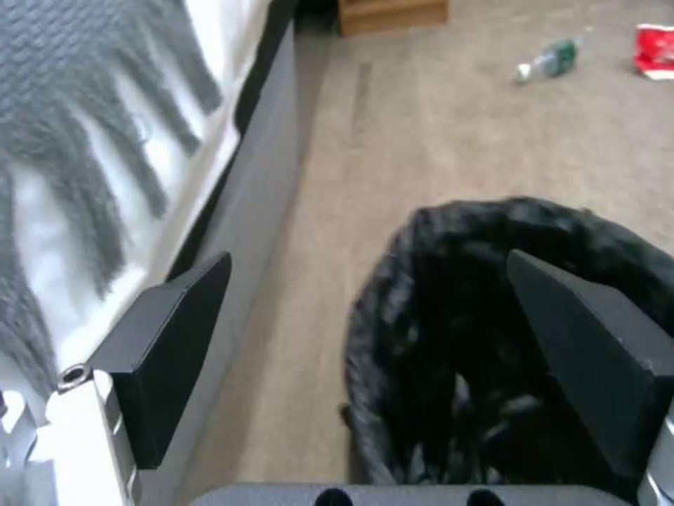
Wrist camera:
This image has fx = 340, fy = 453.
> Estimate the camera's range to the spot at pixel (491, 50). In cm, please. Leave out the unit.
108.7
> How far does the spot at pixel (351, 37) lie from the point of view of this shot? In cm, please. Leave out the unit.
130.5
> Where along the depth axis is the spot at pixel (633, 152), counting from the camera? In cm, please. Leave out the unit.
73.1
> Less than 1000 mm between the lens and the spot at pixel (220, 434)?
yes
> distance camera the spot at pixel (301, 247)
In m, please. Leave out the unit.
0.733
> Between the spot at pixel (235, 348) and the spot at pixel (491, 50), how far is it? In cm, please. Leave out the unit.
103.0
